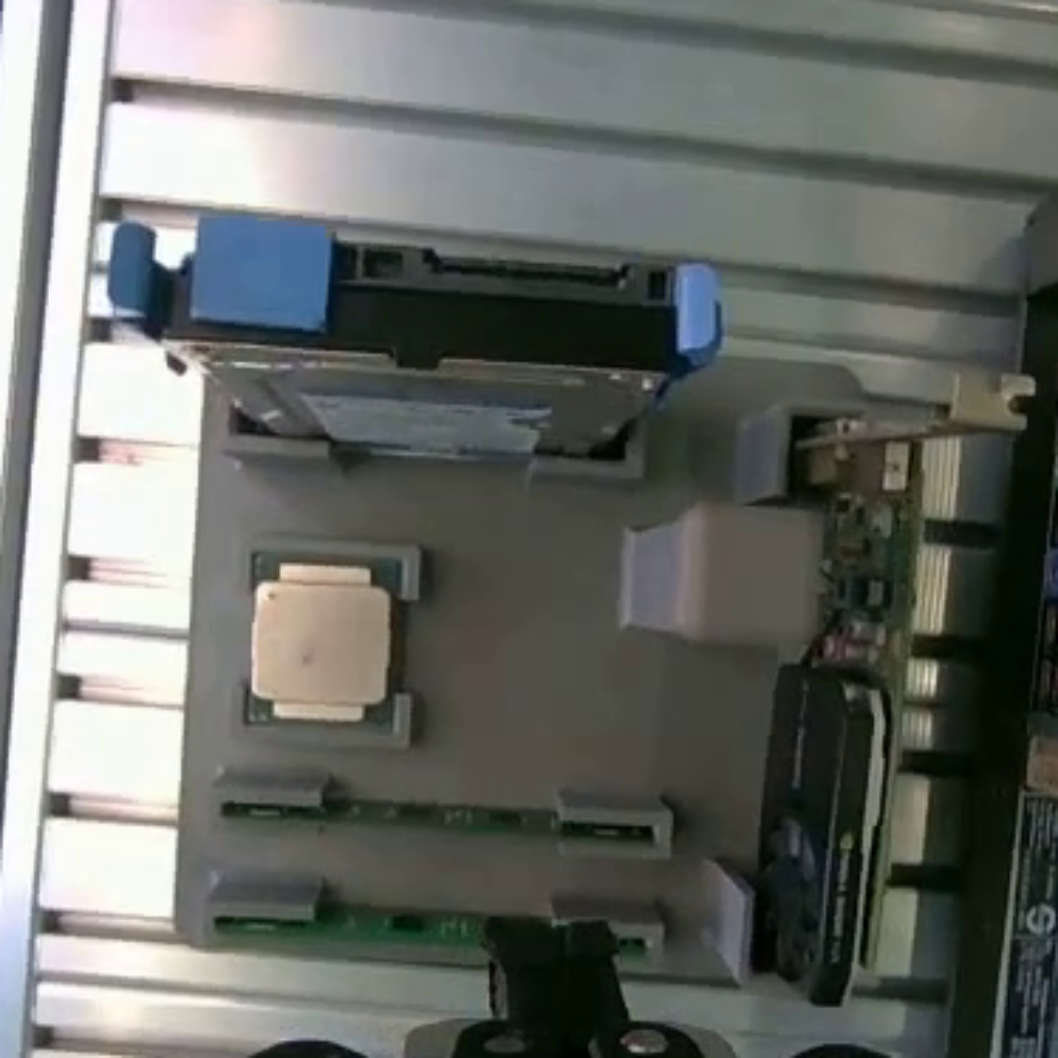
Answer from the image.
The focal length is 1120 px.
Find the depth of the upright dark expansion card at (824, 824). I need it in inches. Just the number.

12.0

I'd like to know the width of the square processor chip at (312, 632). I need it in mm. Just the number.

43

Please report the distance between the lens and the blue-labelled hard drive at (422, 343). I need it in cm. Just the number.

21.8

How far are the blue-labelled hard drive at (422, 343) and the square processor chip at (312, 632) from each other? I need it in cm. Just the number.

15.2

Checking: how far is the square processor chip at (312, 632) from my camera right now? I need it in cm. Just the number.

35.1

